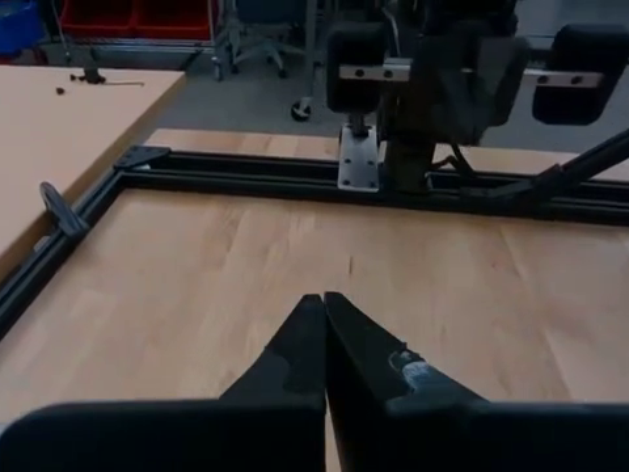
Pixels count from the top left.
Now determine: the surface at (305, 110) or the surface at (220, 382), which is farther from the camera?
=> The surface at (305, 110).
I need to know if the surface at (222, 143) is closer than 80 centimeters to the camera. Reply YES or NO.
=> YES.
Depth estimate for the surface at (257, 88), please. Roughly is fine.
=> 284 centimeters.
I want to know how far the surface at (222, 143) is from the surface at (87, 59). Roughly is fine.
=> 304 centimeters.
Between the surface at (279, 139) and the surface at (87, 59), which is nearer the lens?
=> The surface at (279, 139).
From the viewpoint of this shot, is the surface at (160, 163) under 100 centimeters away? Reply YES or NO.
=> YES.
How far are the surface at (305, 110) and the surface at (220, 382) from each other? Roughly is fine.
=> 234 centimeters.
